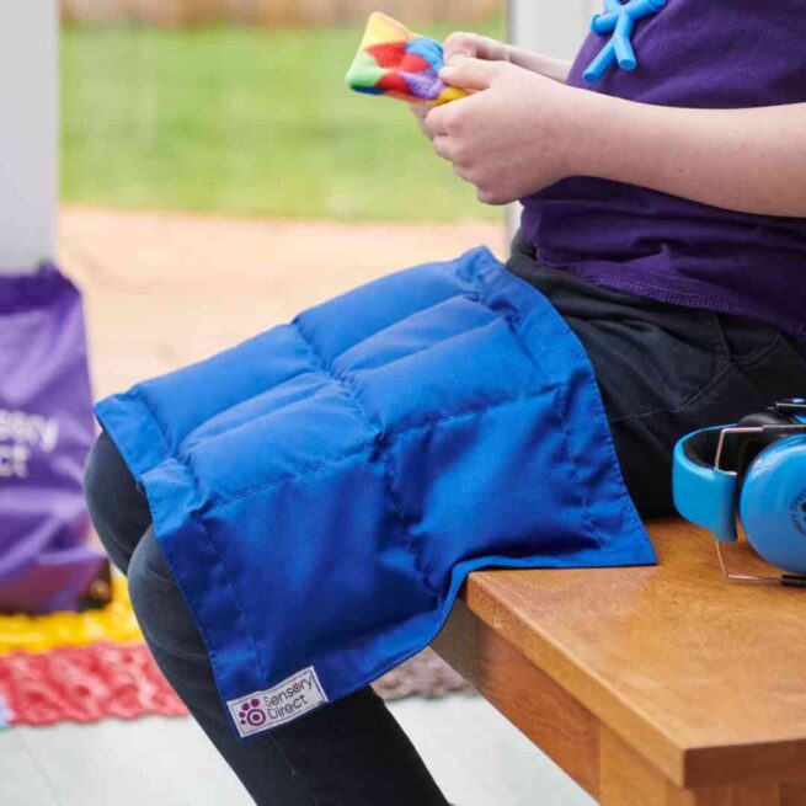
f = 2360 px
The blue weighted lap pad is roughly 0.35 m across.
